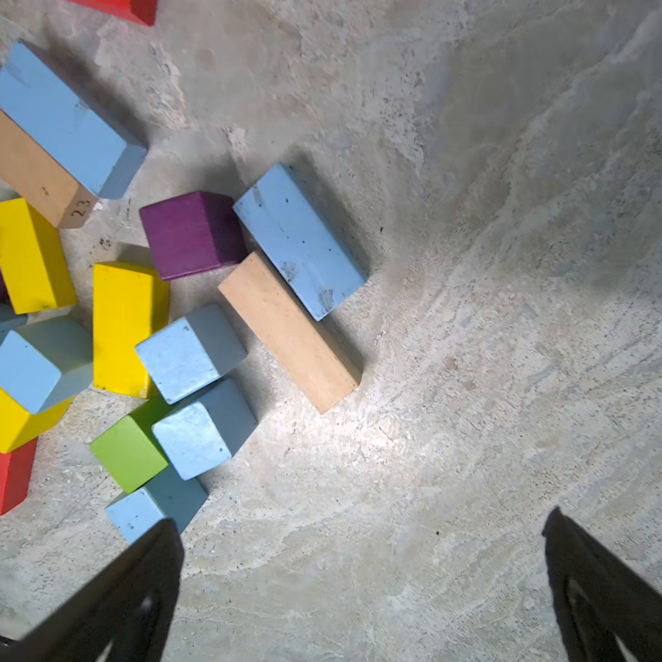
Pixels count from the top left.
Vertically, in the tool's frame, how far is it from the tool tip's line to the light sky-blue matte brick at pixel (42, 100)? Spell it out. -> Up: ten centimetres
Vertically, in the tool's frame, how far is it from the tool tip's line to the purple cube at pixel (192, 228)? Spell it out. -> Up: five centimetres
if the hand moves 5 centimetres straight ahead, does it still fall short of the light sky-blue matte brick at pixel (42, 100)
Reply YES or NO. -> YES
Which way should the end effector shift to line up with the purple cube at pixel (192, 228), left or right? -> Left
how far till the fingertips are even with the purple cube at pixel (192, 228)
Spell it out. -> Nine centimetres
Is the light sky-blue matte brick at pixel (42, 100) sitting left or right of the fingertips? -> Left
